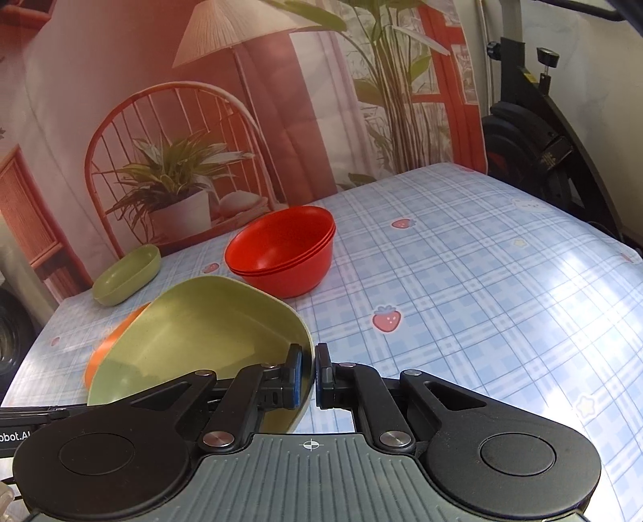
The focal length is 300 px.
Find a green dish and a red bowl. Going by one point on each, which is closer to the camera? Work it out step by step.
Green dish: at (217, 323), depth ~ 18.4 cm
Red bowl: at (280, 240), depth ~ 35.2 cm
Comparison: 18.4 < 35.2
Answer: green dish
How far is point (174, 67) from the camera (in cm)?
42.2
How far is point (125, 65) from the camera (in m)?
0.392
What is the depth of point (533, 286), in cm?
21.5
